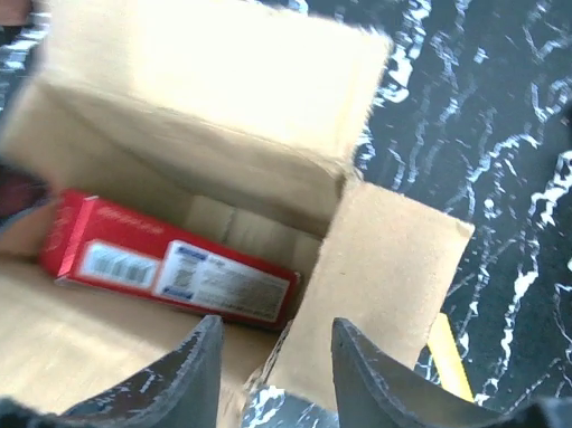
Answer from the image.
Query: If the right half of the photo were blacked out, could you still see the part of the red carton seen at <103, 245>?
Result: yes
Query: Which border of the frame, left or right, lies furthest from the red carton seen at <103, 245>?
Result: right
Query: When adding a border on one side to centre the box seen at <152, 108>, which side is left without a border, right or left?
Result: right
